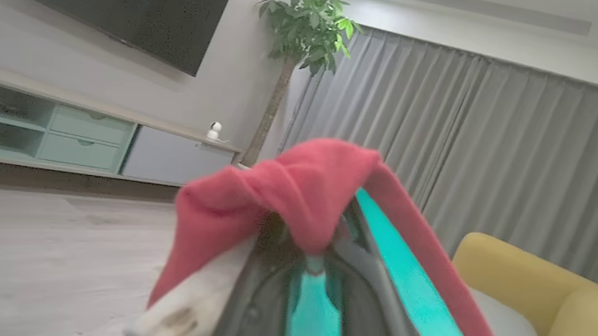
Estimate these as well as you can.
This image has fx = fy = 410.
what depth is point x=122, y=21 at
Round it.
Answer:
7ft.
How far from the camera would you say point x=284, y=38 is? Round it.
Answer:
11ft.
Tell me if point x=65, y=269 is farther away than point x=183, y=91. Yes or no?
Answer:
No.
I'd like the distance from the camera to point x=60, y=221. Round it.
Answer:
6ft.
For this image, determine the depth of point x=110, y=149. Round it.
Answer:
7ft.
how far apart point x=110, y=149 and point x=65, y=269
Round it.
Answer:
3ft.
how far apart point x=284, y=38 and point x=60, y=221
Round it.
Answer:
7ft.
Please compute the straight-line distance between point x=309, y=113 and point x=183, y=91. Round it.
Answer:
5ft.
